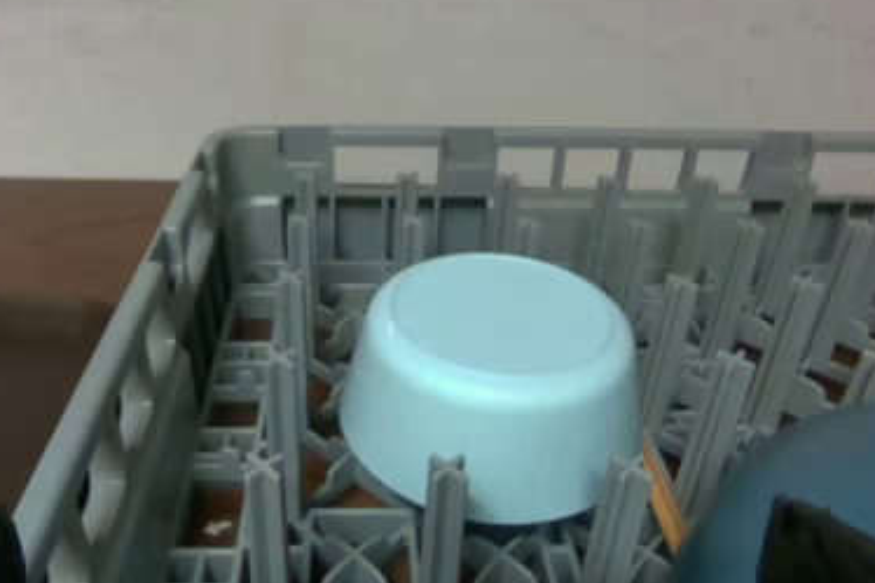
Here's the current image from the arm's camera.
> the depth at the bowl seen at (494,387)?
about 24.3 centimetres
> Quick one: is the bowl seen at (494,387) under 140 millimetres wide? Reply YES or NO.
YES
